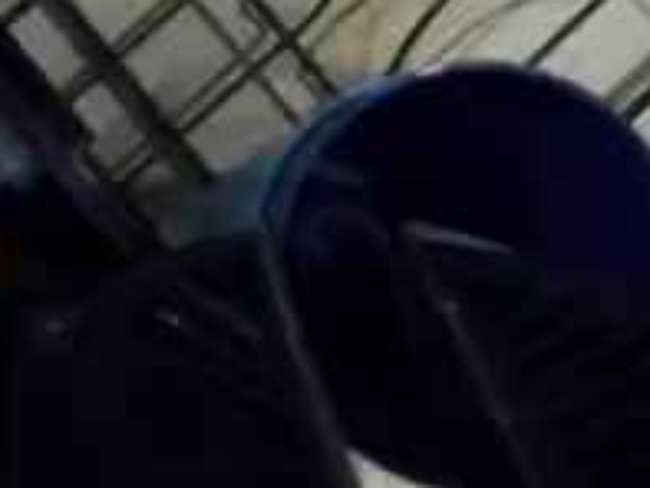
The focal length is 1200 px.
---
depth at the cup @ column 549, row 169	252 mm
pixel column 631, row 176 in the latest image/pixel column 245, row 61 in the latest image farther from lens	pixel column 245, row 61 in the latest image
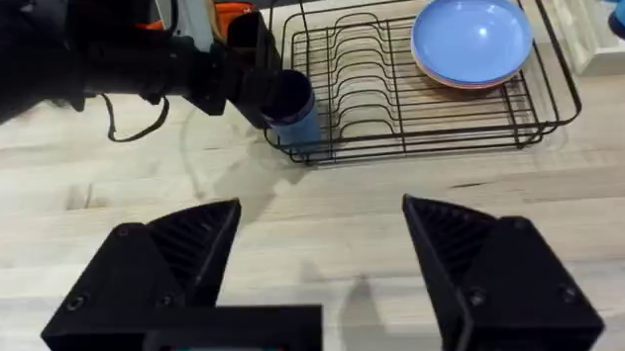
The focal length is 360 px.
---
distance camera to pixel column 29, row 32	254 mm
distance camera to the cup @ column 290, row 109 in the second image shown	466 mm
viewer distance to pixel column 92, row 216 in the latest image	600 mm
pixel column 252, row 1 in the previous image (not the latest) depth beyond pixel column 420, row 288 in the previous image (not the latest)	168 mm
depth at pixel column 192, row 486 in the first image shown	130 mm
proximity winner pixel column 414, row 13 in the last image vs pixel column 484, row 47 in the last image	pixel column 484, row 47 in the last image
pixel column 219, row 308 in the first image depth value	162 mm
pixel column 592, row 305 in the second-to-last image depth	177 mm
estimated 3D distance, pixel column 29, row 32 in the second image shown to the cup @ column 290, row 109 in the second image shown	272 mm
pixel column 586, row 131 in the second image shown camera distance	515 mm
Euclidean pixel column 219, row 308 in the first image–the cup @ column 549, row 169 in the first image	109 mm
